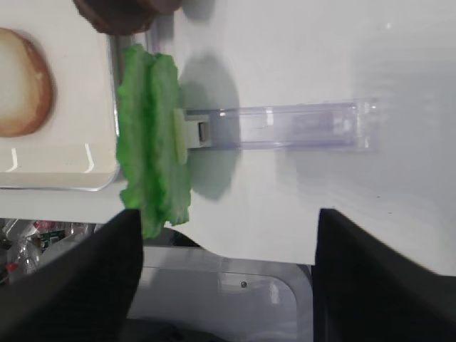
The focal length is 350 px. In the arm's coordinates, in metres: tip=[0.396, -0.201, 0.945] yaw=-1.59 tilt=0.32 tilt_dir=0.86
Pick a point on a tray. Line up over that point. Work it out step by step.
Tray: at (68, 154)
Where the gripper would land: (278, 157)
Offset right in the picture ≈ -0.192 m
Offset up in the picture ≈ -0.007 m
Picture right, in the arm's axes = (cos(yaw), sin(yaw)) = (cos(-1.59), sin(-1.59)) = (-0.019, -1.000)
Picture up, in the arm's axes = (-sin(yaw), cos(yaw)) = (1.000, -0.019)
Move = offset right × picture right + offset up × picture up = -0.192 × (-0.019, -1.000) + (-0.007) × (1.000, -0.019) = (-0.003, 0.192) m
Target = tip + move = (0.396, -0.201) + (-0.003, 0.192) = (0.393, -0.009) m
Distance to move = √((-0.003)² + 0.192²) = 0.192 m
Lined up to begin with (within 0.02 m)? 0.192 ≥ 0.02, so no
